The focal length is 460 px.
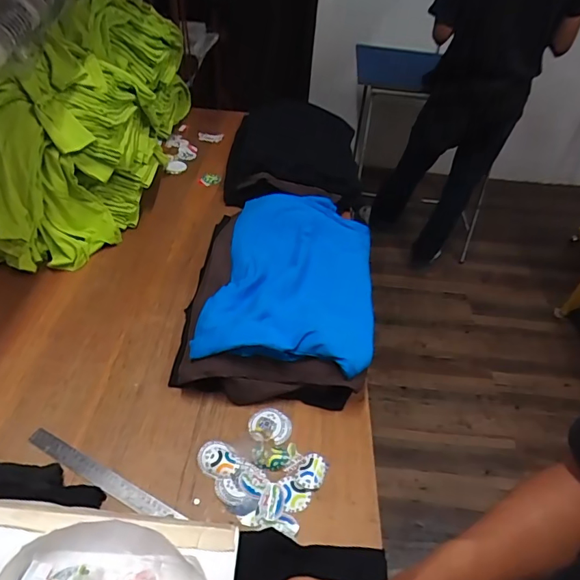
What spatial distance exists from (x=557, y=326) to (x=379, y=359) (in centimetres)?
104.0

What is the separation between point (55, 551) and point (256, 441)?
1.122 ft

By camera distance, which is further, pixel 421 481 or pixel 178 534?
pixel 421 481

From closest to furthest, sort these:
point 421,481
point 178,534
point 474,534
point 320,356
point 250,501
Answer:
point 474,534, point 178,534, point 250,501, point 320,356, point 421,481

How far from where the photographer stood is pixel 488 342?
2.089 metres

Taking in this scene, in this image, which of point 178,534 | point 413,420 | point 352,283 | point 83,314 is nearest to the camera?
point 178,534

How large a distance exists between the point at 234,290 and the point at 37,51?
63.7cm

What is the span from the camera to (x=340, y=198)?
125.3cm

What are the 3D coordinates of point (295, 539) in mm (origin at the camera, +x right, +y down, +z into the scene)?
(7, 361, 666)

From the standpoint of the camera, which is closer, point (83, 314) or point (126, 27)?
point (83, 314)

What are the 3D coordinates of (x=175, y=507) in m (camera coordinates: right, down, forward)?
(-0.169, 0.320, 0.681)

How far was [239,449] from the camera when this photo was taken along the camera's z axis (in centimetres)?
75.2

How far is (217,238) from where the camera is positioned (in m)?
1.085

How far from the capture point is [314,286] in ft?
3.198

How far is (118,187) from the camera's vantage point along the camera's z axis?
109.1cm

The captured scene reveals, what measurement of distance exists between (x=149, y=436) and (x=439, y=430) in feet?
4.225

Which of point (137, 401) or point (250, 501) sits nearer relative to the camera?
point (250, 501)

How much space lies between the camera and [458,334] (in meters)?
2.095

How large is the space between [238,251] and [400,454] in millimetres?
1049

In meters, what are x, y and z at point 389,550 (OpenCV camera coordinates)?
(0.303, 0.792, 1.405)

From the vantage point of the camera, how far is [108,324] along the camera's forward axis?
89.6cm

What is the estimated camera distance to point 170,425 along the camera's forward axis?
0.772 m

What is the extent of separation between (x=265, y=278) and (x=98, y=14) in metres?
0.777
